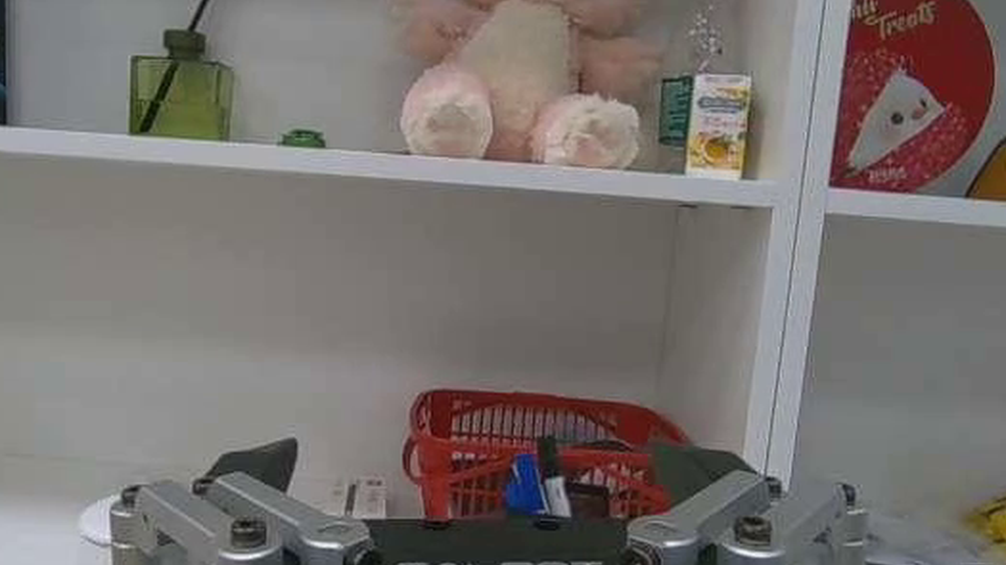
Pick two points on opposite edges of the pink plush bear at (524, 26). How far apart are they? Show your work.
Real span ~ 20.4 cm
Edge pixels: (402, 18), (622, 34)
Apparent span = sqrt((622 - 402)**2 + (34 - 18)**2) = 221 px
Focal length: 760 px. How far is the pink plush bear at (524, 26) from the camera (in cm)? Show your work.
Depth = focal length * real span / apparent span = 760 * 20.4 / 221 = 70.2 cm
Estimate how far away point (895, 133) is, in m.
0.687
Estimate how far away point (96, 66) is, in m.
0.772
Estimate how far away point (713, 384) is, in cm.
63.5
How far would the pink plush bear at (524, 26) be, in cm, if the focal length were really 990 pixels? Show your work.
Depth = focal length * real span / apparent span = 990 * 20.4 / 221 = 91.4 cm
